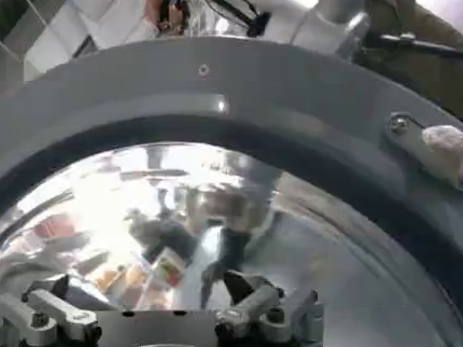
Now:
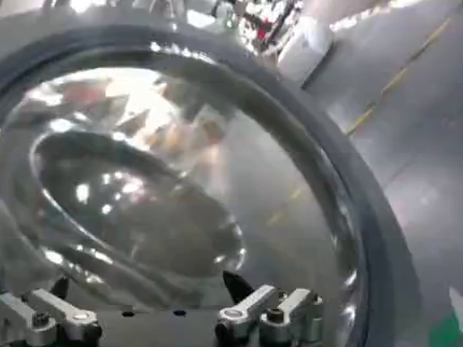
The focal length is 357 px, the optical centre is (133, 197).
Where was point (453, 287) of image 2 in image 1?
out of view
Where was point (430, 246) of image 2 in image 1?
out of view
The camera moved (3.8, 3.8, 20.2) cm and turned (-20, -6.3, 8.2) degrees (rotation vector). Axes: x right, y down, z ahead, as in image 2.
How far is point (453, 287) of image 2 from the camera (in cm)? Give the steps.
Same point in image 1: out of view, so can't triangulate
Depth by eye ~ 65.5 cm
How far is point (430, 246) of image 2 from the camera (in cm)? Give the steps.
Same point in image 1: out of view, so can't triangulate
Depth by eye ~ 75.9 cm
